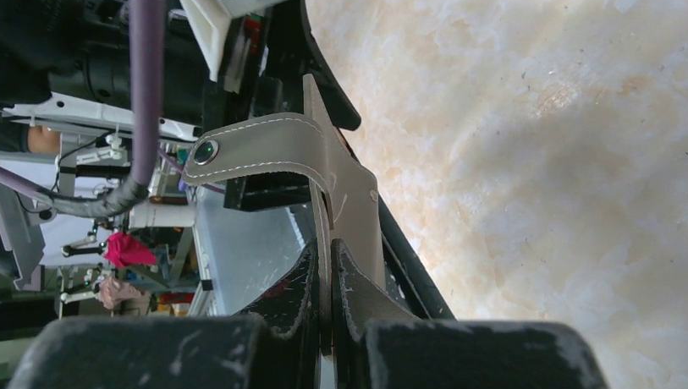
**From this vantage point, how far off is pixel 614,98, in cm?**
approx. 23.0 cm

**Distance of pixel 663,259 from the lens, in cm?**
approx. 20.6 cm

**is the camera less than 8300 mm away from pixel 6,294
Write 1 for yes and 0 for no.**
1

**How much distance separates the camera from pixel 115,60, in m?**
approx. 0.171 m

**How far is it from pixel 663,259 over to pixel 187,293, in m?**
approx. 4.308 m

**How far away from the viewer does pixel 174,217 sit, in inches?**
approx. 39.6 in

